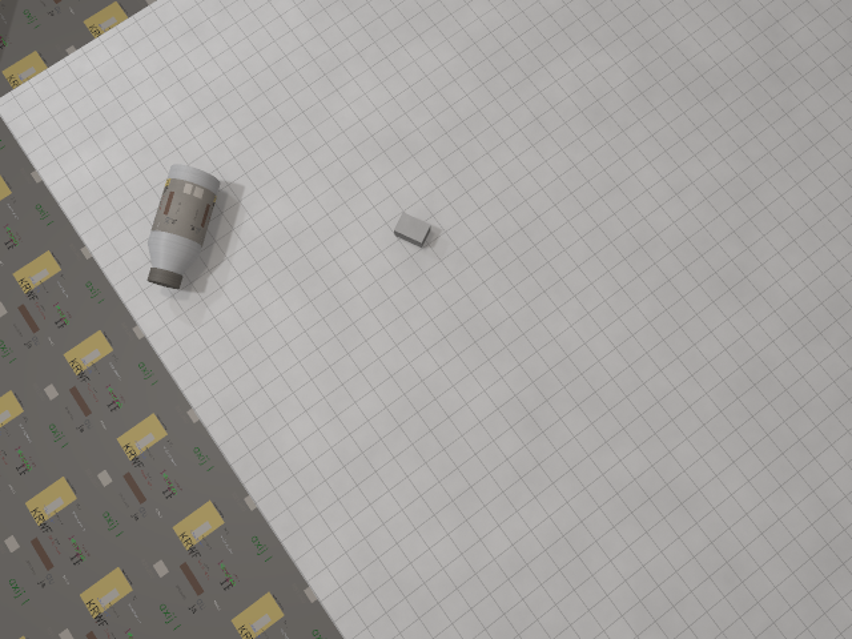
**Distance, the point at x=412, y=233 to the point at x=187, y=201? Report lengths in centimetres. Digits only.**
22.0

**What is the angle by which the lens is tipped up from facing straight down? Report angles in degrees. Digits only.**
9

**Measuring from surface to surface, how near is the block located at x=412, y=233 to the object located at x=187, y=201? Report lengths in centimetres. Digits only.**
18.4

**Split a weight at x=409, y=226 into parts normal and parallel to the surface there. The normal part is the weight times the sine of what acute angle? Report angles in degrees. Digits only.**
89

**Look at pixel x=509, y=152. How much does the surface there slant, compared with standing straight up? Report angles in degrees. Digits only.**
90

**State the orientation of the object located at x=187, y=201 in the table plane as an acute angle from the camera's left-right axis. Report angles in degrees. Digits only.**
78

